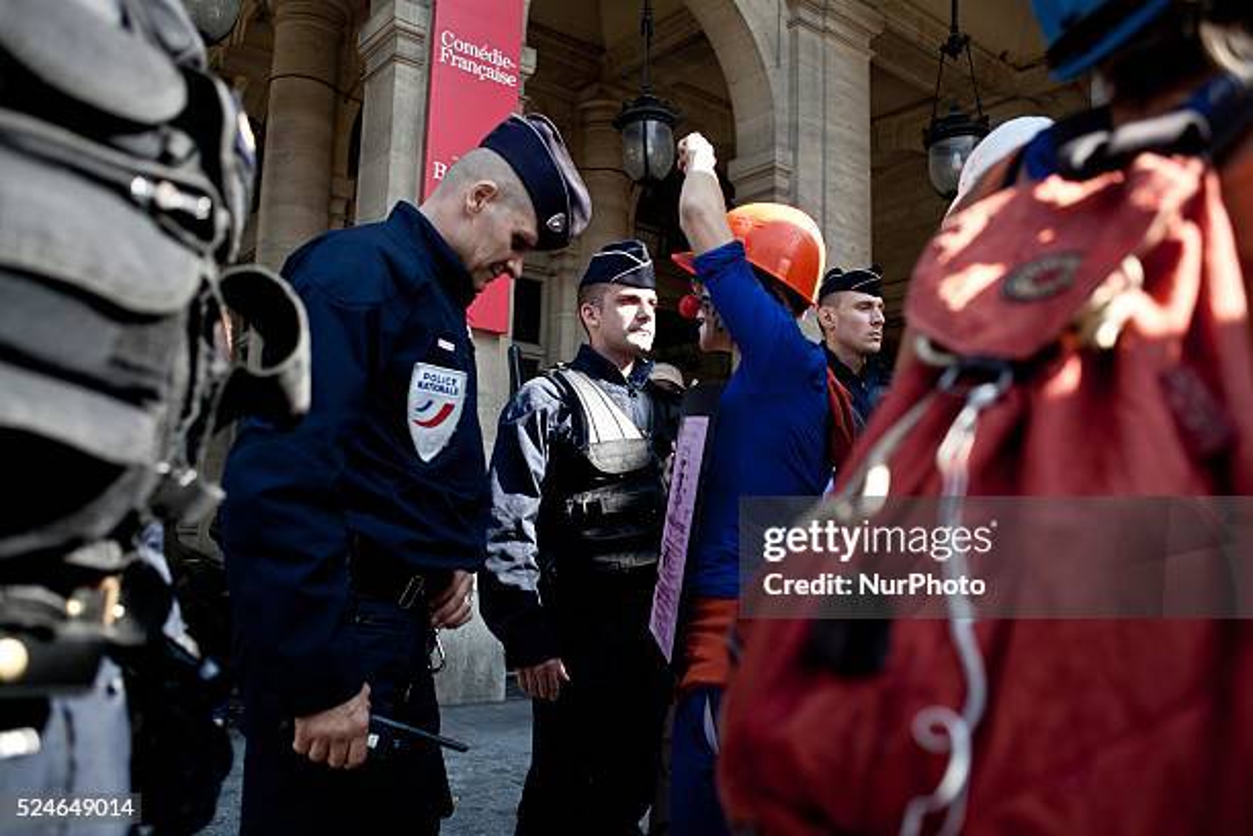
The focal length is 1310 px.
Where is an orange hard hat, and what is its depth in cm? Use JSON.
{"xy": [776, 246], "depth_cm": 219.2}
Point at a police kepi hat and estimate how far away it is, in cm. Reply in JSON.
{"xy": [543, 177], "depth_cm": 191.8}
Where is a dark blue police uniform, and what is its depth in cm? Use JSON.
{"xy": [357, 517], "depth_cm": 165.6}
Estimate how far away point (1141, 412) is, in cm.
96.5
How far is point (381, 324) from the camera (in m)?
1.656
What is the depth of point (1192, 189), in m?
1.004
